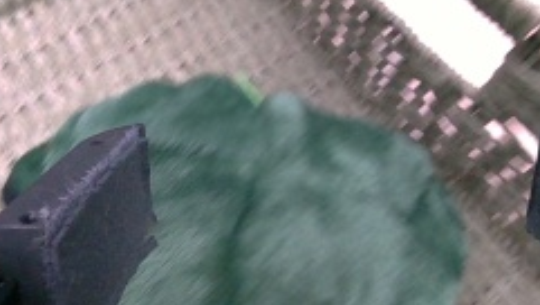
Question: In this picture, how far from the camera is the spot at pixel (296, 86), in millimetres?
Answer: approx. 244 millimetres

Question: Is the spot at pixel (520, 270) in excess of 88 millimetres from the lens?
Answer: yes

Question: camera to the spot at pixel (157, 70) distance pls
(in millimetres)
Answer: approx. 250 millimetres

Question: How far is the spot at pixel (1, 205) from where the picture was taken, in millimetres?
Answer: approx. 224 millimetres

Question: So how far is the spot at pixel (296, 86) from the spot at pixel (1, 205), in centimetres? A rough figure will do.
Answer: approx. 15 centimetres

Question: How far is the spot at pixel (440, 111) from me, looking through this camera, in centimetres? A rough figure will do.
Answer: approx. 19 centimetres

